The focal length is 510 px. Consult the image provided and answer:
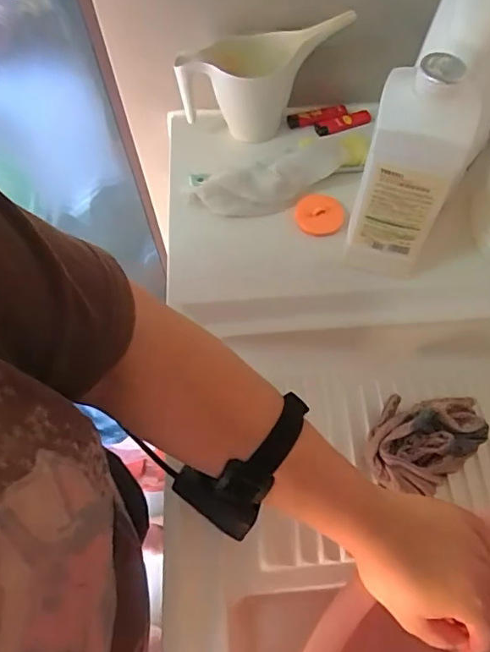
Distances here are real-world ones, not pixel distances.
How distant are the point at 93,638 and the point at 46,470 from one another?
0.083 metres

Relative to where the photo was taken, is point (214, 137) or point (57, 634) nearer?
point (57, 634)

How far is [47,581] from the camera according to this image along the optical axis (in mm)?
240

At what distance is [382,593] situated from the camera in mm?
383

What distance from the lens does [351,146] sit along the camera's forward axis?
1.880 ft

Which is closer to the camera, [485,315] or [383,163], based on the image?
[383,163]

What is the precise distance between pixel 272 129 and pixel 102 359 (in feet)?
1.510

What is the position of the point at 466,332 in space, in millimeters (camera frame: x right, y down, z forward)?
(251, 5, 550)

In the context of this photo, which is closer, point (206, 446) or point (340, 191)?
point (206, 446)

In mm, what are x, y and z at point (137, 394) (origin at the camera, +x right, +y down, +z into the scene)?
(-67, 42, 340)

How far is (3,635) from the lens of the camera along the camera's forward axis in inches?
8.65

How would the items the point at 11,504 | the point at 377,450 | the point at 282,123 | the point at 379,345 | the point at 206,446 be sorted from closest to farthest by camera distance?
the point at 11,504 < the point at 206,446 < the point at 377,450 < the point at 379,345 < the point at 282,123

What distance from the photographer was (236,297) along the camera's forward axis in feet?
1.766

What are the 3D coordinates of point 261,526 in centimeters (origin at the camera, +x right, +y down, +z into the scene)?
(1.8, 17.2, 45.6)

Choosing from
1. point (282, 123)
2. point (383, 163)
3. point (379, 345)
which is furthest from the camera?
point (282, 123)

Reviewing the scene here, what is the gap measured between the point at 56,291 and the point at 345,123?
1.581 feet

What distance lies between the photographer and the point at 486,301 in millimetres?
530

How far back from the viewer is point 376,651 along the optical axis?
474 mm

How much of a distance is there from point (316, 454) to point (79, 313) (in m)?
0.196

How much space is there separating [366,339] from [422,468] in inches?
5.61

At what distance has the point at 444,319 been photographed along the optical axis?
0.535m

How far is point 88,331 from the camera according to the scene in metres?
0.308

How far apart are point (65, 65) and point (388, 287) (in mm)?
2036
